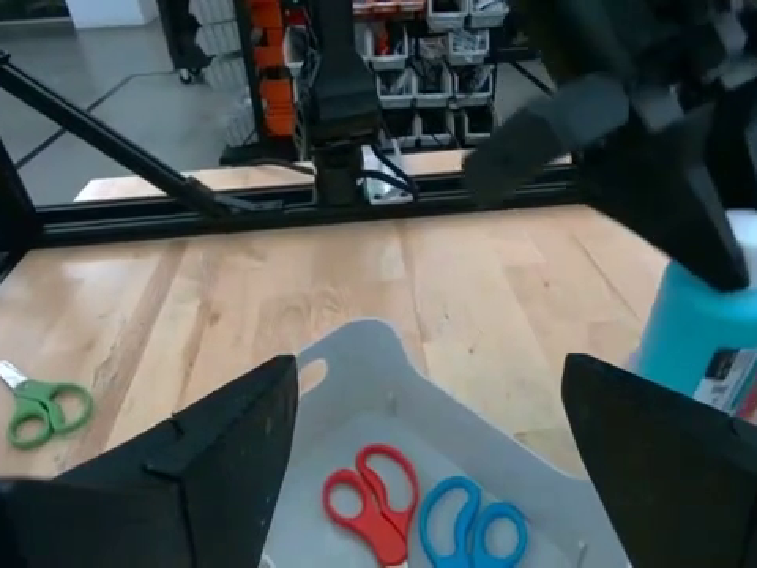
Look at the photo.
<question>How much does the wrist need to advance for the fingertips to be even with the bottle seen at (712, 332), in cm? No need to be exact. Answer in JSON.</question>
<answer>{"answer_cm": 8}</answer>
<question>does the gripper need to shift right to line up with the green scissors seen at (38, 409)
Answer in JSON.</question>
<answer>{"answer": false}</answer>
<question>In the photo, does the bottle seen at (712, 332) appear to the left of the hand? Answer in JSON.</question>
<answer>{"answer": false}</answer>
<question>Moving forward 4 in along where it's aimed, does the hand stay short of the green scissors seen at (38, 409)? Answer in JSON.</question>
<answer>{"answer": true}</answer>
